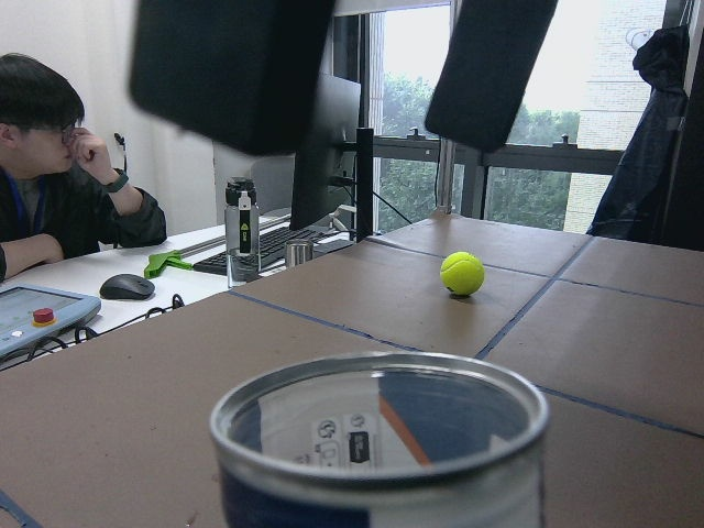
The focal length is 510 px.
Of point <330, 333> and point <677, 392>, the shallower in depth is point <677, 392>.
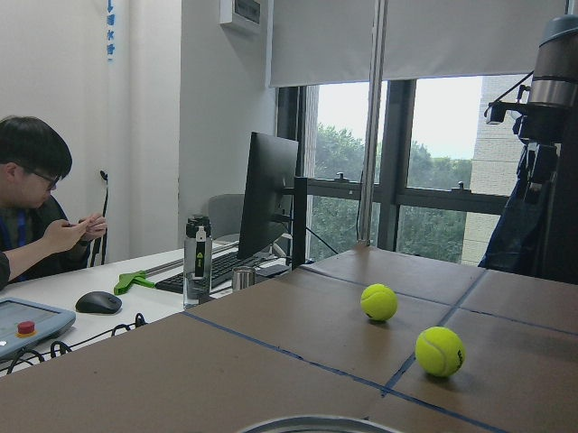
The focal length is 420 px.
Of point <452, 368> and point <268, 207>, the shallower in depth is point <452, 368>.
